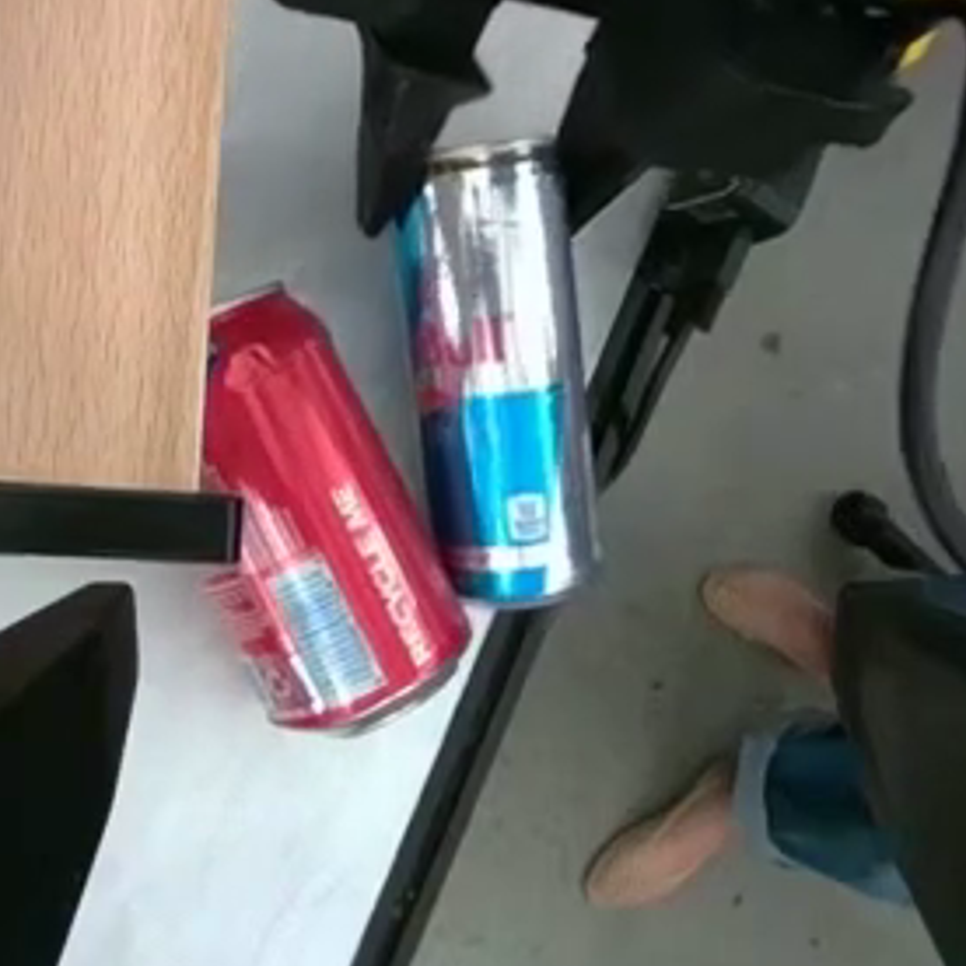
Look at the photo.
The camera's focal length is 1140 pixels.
Prompt: Told to pick the object farther right in the photo, which should the robot choose: the blue-and-silver can at (488, 292) or the red cola can at (341, 610)?
1) the blue-and-silver can
2) the red cola can
Response: 1

Prompt: Looking at this photo, which side of the red cola can at (341, 610) holds the blue-and-silver can at (488, 292), right or left?
1) right
2) left
Response: 1

